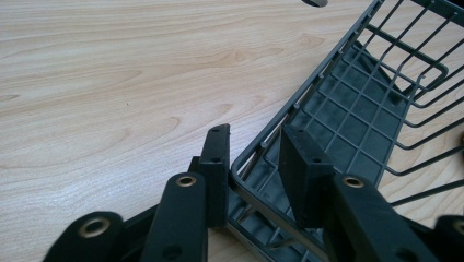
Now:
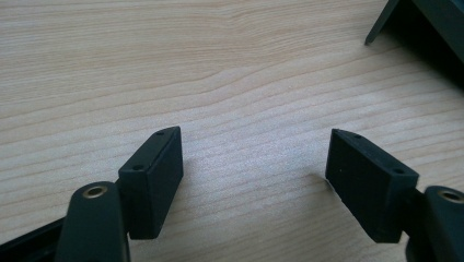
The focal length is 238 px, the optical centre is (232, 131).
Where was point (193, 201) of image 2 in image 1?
out of view
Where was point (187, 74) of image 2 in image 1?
out of view
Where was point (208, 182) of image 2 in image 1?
out of view
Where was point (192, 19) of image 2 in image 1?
[25, 212]
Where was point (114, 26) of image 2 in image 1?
out of view
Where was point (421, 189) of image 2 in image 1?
on the gripper
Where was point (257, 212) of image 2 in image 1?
out of view
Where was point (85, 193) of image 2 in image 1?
on the gripper
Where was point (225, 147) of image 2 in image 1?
out of view
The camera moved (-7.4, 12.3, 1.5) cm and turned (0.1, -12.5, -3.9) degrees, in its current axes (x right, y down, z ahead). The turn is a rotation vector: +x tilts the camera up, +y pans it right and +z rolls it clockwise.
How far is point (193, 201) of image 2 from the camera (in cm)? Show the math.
Match in image 1: out of view, so can't triangulate
Depth by eye ≈ 10.5 cm
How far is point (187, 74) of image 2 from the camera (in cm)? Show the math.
Match in image 1: out of view, so can't triangulate
Depth by eye ≈ 13.9 cm
